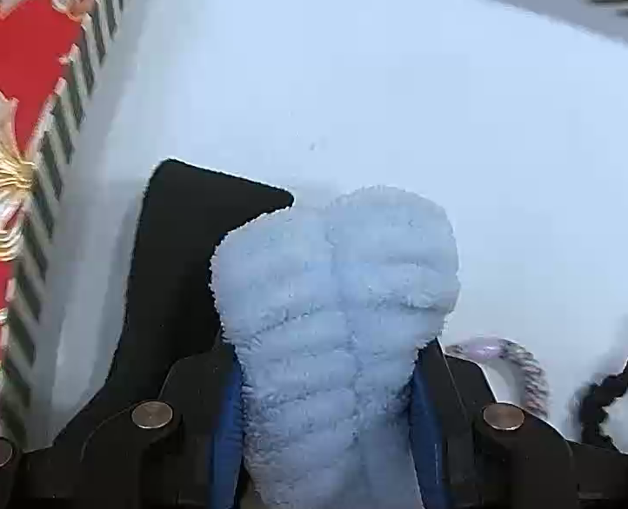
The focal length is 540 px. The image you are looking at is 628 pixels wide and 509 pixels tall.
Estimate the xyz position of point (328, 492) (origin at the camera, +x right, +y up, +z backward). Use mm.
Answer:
(3, -48, -100)

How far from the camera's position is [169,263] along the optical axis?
13.4cm

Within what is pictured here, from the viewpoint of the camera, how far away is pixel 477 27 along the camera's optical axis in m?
0.218

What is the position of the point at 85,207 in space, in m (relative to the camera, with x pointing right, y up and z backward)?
(-0.077, 0.015, -0.170)

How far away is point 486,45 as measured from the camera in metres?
0.216

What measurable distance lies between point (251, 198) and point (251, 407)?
0.073 m

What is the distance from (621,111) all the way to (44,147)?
244mm

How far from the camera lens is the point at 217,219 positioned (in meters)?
0.146

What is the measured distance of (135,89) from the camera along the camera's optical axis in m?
0.185

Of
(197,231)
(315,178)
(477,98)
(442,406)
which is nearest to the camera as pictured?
(442,406)

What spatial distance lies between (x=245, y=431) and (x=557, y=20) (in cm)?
23.8

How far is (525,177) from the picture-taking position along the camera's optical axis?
7.98 inches

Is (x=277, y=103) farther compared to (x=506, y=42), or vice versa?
(x=506, y=42)

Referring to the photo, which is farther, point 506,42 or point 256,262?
point 506,42

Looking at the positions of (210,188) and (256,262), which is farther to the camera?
(210,188)

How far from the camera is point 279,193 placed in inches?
6.48

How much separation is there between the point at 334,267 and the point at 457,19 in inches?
6.72

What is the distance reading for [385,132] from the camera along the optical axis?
7.77 inches

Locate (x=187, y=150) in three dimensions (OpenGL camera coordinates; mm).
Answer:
(-45, 36, -183)

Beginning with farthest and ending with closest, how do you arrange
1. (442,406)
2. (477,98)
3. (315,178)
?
(477,98)
(315,178)
(442,406)

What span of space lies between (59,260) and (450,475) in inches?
5.28

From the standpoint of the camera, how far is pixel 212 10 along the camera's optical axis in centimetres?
19.9

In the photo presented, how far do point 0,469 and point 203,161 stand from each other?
13.5cm
